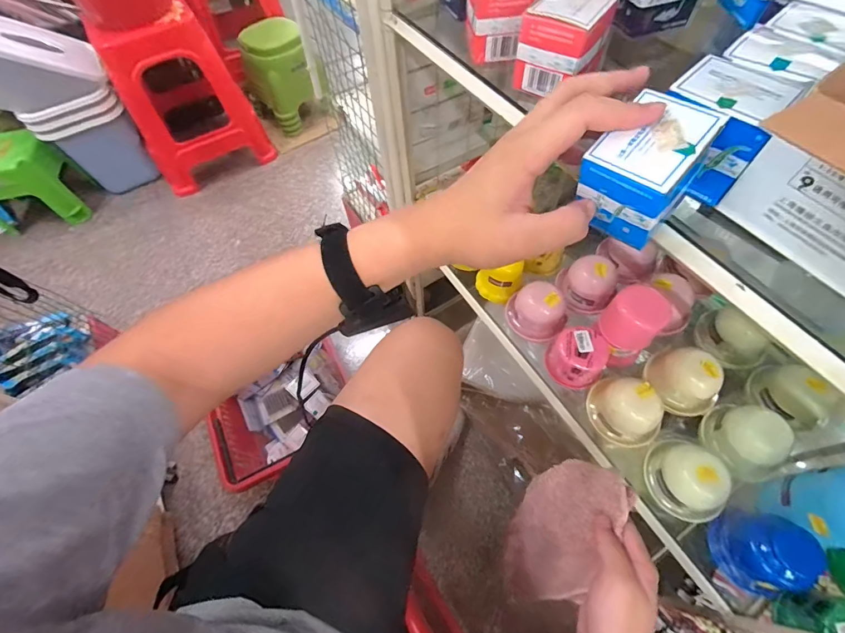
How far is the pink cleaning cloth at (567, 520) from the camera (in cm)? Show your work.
Edge pixels: (595, 464), (530, 600)
Real size ≈ 17.9 cm
Apparent size = √((595 − 530)² + (600 − 464)²) = 151 px
Focal length ≈ 400 px
Depth = focal length × real size / apparent size = 400 × 17.9 / 151 = 47.4 cm
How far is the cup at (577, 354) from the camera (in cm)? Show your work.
Edge pixels: (544, 358), (609, 358)
Real size ≈ 9.0 cm
Apparent size = 609 − 544 = 65 px
Depth = focal length × real size / apparent size = 400 × 9.0 / 65 = 55.4 cm
